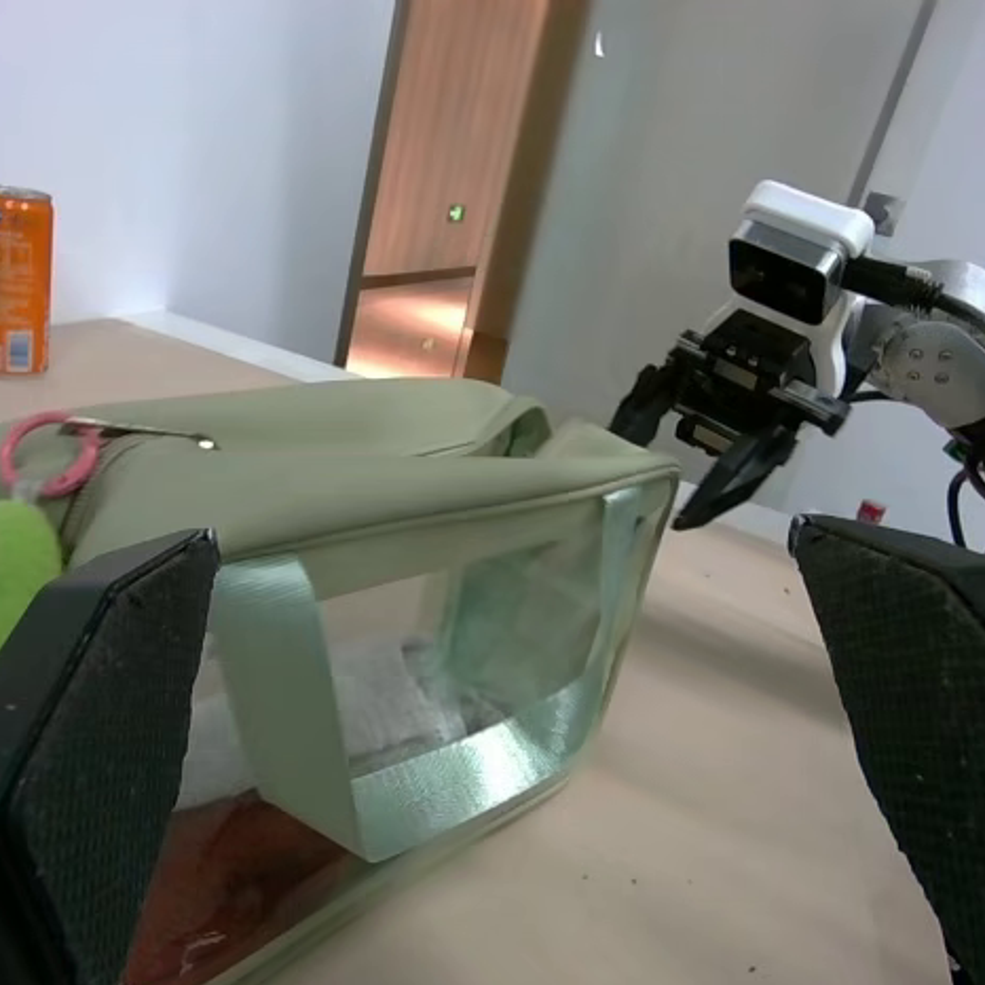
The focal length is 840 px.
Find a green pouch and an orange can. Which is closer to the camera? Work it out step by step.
Green pouch: pixel (436, 559), depth ~ 22.3 cm
Orange can: pixel (13, 216), depth ~ 62.8 cm
Compare the depths: 22.3 < 62.8
Answer: green pouch
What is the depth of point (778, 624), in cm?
53.7
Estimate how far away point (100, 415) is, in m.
0.22
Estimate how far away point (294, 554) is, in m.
0.18
